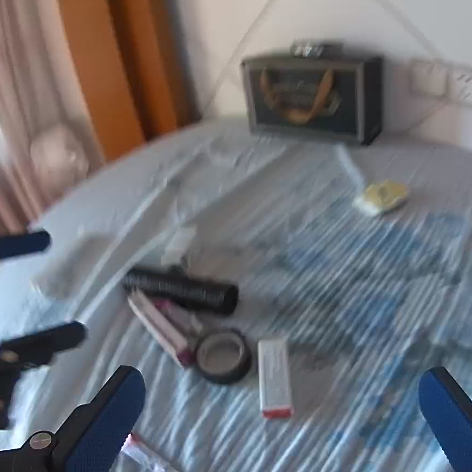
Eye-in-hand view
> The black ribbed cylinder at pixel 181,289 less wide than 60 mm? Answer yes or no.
yes
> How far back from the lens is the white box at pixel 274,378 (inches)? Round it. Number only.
11
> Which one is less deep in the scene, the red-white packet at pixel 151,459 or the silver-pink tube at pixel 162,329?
red-white packet
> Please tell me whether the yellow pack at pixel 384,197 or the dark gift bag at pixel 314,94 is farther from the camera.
dark gift bag
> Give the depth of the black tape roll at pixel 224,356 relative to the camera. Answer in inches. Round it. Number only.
12
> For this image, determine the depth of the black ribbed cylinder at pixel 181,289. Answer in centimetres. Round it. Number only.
35
